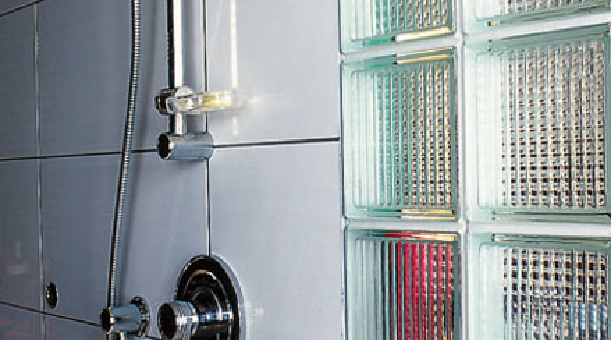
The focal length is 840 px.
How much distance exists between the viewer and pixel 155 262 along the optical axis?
141 cm

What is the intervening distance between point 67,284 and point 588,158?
1.09 metres

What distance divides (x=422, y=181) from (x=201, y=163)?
44 cm

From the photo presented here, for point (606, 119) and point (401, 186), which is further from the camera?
point (401, 186)

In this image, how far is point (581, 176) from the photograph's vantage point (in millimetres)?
837

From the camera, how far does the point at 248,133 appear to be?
1.22 m

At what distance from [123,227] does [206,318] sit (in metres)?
0.30

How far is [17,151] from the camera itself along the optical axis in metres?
1.78

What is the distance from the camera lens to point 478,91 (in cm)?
94

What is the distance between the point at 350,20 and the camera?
1067 mm

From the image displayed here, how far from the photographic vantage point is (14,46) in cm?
176

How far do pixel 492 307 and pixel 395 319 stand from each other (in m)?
0.14

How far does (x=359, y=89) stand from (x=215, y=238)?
37 centimetres

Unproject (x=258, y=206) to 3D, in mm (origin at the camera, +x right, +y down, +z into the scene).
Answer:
(-68, 53, 1200)

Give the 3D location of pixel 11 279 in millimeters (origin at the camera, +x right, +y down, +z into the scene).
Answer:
(-628, 234, 1795)

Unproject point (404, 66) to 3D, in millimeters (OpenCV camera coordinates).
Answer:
(120, -126, 1018)

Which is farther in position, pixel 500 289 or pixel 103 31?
pixel 103 31

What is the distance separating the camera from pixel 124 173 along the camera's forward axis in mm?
1338

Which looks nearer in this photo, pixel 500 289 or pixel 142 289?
pixel 500 289

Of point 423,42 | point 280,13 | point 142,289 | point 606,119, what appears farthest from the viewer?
point 142,289

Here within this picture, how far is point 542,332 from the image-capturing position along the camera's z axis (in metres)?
0.88

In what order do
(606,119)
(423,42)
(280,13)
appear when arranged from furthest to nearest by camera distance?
(280,13) > (423,42) > (606,119)

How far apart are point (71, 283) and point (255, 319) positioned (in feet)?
1.72
